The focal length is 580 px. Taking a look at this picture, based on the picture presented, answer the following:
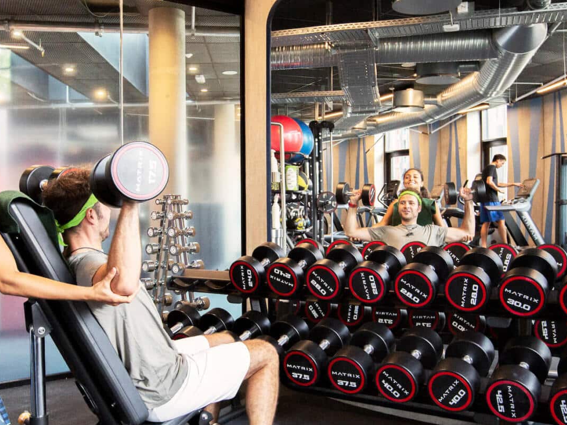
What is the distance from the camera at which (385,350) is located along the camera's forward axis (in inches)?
98.2

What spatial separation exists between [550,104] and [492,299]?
1253 millimetres

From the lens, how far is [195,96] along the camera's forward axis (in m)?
4.16

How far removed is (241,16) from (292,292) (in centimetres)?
208

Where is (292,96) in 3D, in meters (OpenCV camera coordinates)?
(0.05, -0.69, 3.45)

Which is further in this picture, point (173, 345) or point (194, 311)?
point (194, 311)

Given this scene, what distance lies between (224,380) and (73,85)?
2.46 m

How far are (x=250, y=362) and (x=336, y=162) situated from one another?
192 cm

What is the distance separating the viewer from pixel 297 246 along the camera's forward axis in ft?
9.03

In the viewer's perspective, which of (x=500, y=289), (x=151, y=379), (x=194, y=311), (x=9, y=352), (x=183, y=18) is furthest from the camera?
(x=183, y=18)

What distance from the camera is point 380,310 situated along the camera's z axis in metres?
2.85

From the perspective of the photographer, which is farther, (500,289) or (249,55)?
(249,55)

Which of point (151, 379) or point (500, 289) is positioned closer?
point (151, 379)

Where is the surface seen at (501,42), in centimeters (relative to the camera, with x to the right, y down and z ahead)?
(112, -87, 298)

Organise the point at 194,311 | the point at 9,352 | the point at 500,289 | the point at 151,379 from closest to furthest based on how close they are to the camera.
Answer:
the point at 151,379 → the point at 500,289 → the point at 194,311 → the point at 9,352

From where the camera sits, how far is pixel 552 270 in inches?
85.4

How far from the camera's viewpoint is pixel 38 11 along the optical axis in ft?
11.4

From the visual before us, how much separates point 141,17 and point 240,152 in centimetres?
110

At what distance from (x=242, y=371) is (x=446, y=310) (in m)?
0.92

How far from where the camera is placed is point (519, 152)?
9.82ft

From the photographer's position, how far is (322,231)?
402cm

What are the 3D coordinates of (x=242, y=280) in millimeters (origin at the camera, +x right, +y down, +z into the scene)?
(-196, 322, 2734)

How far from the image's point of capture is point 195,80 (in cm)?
417
